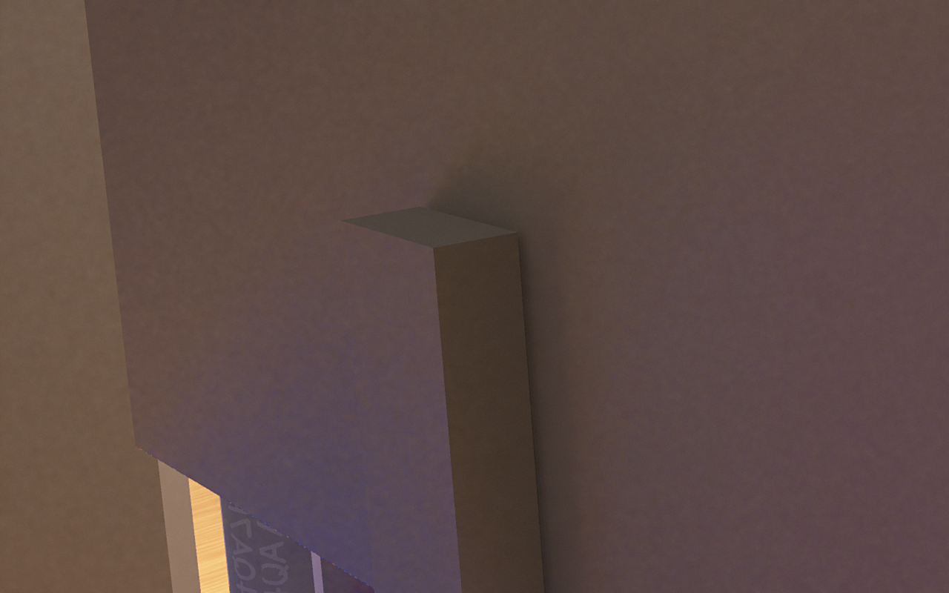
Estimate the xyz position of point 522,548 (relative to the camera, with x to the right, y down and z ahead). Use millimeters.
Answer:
(13, 68, 612)

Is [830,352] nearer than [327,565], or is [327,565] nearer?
[830,352]

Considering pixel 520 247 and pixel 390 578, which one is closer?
pixel 520 247

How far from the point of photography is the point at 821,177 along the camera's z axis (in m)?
0.48

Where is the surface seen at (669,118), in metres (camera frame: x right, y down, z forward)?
(0.045, -0.041, 0.526)

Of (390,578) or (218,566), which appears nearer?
(390,578)

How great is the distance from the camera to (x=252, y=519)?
0.99 meters

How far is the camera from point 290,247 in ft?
2.41

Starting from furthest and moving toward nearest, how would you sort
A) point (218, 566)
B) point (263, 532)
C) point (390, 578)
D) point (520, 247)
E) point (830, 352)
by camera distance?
point (218, 566) → point (263, 532) → point (390, 578) → point (520, 247) → point (830, 352)

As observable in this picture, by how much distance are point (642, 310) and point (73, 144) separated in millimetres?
1616

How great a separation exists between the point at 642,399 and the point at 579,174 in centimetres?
5.8

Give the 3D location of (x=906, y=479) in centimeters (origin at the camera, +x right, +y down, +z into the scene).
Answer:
(8.9, 3.8, 47.1)

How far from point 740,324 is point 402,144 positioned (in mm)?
165

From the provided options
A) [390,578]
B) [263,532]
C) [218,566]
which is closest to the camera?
[390,578]

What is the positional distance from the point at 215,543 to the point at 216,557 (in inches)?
2.30

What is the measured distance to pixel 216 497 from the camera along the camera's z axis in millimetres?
3396

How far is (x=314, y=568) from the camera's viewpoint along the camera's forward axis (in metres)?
0.99

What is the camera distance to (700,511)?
1.782 feet

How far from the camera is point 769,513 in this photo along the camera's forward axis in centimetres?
51.8

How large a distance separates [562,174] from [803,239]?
9.9 cm

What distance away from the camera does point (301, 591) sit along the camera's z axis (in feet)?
3.25

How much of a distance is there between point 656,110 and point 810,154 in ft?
0.19

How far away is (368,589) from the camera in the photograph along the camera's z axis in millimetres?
1001
